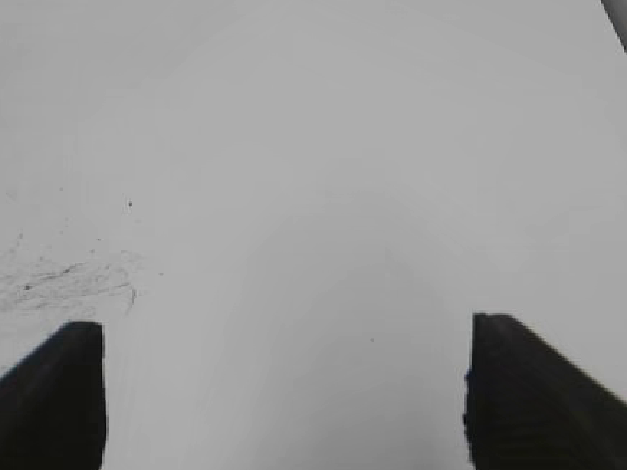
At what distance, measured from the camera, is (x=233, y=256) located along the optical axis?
41.7cm

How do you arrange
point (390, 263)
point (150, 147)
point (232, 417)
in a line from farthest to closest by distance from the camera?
point (150, 147), point (390, 263), point (232, 417)

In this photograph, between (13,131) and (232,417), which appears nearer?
(232,417)

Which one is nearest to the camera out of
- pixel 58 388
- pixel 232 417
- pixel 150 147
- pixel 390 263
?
pixel 58 388

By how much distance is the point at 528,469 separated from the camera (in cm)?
9.7

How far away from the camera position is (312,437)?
0.357 meters

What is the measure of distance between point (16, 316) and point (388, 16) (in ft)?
1.130

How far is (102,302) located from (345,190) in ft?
0.532

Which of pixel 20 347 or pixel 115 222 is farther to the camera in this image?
pixel 115 222

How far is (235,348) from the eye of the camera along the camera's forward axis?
384mm

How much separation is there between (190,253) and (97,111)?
139mm

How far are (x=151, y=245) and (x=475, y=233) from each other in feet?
0.640

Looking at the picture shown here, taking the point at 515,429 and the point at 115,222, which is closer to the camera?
the point at 515,429

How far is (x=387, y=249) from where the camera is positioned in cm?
42.1

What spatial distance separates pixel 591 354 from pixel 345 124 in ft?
0.690

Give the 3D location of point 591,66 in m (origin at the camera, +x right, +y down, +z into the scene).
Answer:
(0.200, -0.121, 0.514)

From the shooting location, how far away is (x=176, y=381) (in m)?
0.372

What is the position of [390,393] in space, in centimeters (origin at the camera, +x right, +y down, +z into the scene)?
(4.0, 8.3, 37.1)

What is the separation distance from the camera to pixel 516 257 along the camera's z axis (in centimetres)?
42.0

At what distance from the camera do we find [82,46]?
52.0 centimetres

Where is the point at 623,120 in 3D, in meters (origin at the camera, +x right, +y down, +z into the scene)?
(0.209, -0.078, 0.484)

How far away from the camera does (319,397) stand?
36.9cm

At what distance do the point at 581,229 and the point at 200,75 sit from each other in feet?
0.909
